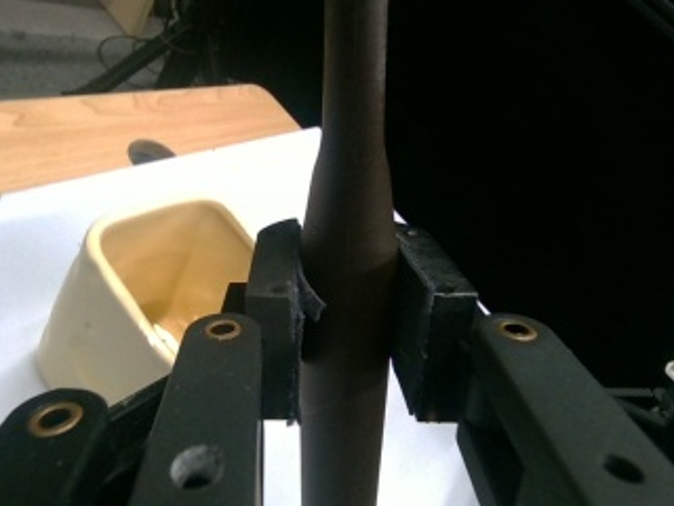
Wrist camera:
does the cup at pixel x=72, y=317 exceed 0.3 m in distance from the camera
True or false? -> False
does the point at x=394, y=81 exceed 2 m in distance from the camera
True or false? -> False
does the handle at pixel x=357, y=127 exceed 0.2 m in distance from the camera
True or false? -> False
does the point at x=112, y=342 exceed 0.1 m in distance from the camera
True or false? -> True
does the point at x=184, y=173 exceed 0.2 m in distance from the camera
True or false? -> True
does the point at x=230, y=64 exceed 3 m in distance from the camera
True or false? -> False
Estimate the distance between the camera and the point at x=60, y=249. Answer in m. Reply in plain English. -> That's 0.275 m.
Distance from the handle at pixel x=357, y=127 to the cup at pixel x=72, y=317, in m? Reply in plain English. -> Straight line: 0.160 m.
